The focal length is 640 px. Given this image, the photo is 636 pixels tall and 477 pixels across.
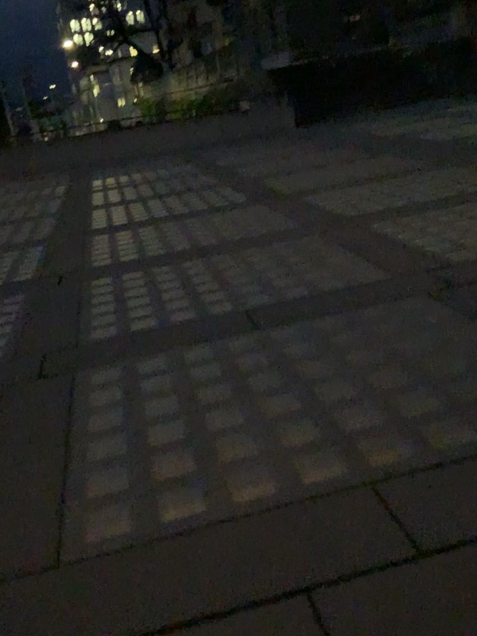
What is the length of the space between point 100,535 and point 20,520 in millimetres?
369

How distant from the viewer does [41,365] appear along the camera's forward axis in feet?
12.8

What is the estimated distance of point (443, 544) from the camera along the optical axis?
1.96 m

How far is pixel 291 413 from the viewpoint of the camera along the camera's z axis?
291cm

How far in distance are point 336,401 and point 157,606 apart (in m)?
1.35

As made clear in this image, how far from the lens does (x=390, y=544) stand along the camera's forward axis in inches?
78.8

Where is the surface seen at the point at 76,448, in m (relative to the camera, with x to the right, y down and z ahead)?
(-0.73, 0.59, 2.88)

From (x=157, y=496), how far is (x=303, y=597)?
782 mm

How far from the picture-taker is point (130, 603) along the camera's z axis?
1920 mm

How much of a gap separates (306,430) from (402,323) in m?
1.27

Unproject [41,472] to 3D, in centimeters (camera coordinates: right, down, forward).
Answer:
(-84, 66, 272)

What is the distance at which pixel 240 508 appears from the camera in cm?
229

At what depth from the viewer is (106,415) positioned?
314cm

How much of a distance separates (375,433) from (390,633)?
1.02 m

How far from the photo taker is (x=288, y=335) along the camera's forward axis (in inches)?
149

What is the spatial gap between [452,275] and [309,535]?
276 cm

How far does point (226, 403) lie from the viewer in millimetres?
3077

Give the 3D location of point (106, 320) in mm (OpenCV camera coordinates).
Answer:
(-930, 17, 4499)
